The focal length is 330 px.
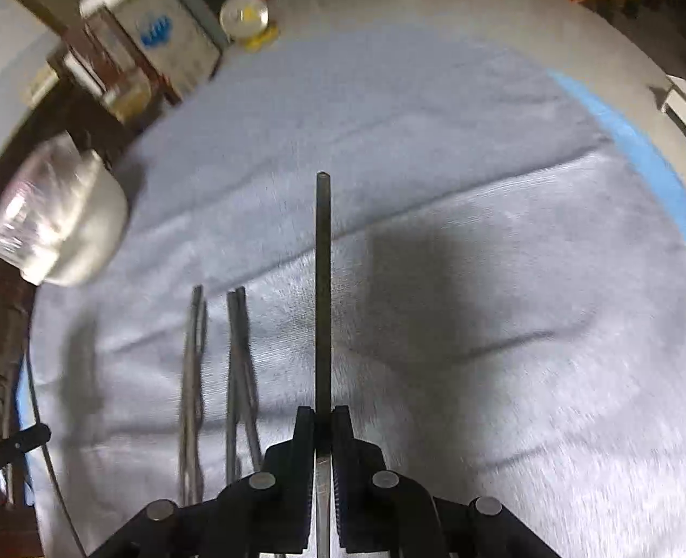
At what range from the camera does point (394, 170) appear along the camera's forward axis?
9.52 inches

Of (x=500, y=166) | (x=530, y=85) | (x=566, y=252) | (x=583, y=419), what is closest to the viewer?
(x=583, y=419)

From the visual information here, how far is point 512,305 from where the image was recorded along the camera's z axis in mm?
177

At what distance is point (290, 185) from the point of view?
266 millimetres

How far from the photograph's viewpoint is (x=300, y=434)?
0.095m

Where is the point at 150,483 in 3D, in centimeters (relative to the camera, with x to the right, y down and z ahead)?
(-15.0, 15.5, 19.0)

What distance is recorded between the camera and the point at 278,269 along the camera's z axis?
23.3 centimetres

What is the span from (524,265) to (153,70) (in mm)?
1458

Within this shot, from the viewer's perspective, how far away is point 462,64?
284mm

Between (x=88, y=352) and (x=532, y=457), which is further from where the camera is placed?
(x=88, y=352)

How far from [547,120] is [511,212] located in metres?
0.119

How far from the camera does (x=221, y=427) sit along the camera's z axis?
194 millimetres

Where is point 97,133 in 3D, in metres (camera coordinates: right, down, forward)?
(-0.545, -0.364, 0.555)

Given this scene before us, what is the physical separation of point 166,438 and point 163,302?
0.380 ft

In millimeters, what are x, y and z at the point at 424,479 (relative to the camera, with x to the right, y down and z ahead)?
(46, 106, 151)

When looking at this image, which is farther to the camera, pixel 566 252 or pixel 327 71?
pixel 327 71

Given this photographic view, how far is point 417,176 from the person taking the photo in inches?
9.19

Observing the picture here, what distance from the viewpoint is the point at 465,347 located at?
0.176 metres

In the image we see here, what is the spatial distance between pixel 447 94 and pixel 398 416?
277 millimetres

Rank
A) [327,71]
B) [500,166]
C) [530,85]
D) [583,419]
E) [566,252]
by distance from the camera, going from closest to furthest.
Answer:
[583,419] → [566,252] → [500,166] → [530,85] → [327,71]

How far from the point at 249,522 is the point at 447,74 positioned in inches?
14.57

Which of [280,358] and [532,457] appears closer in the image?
[532,457]

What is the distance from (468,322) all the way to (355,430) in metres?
0.089
